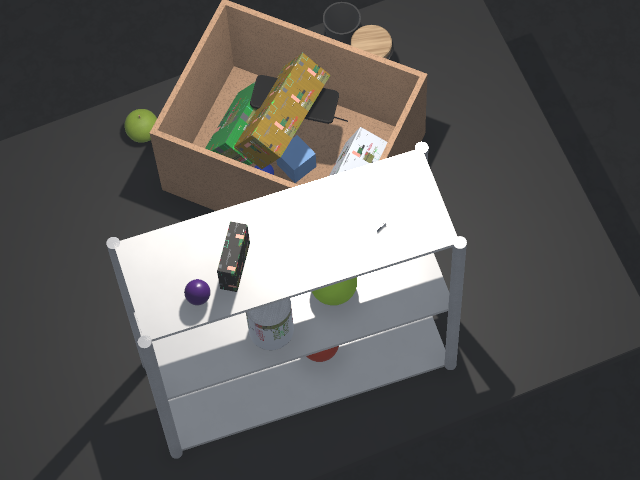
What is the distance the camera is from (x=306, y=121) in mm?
3725

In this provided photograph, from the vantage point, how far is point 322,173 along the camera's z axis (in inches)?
144.75

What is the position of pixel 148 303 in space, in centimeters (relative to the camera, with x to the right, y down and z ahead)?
(-26.1, 9.7, 302.7)

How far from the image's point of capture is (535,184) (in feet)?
11.998

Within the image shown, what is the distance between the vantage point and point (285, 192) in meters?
3.101

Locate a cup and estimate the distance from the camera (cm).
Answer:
(341, 21), 376.1 cm

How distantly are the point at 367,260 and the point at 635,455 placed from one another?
1336mm

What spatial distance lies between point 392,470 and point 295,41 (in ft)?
3.414

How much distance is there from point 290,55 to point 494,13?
1.116m

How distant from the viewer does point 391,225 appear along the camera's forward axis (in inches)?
120.91

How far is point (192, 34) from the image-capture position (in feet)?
15.239

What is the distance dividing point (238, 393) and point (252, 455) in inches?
4.53

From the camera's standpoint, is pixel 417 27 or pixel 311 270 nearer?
pixel 311 270

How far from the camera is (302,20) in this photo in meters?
4.652

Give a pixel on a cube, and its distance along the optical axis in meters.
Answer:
[297, 159], 3.632 meters

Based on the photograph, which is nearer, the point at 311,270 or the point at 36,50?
the point at 311,270

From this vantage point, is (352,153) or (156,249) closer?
(156,249)

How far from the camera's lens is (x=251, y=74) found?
3772mm

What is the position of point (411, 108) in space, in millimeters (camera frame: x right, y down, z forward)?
(160, -231, 3490)
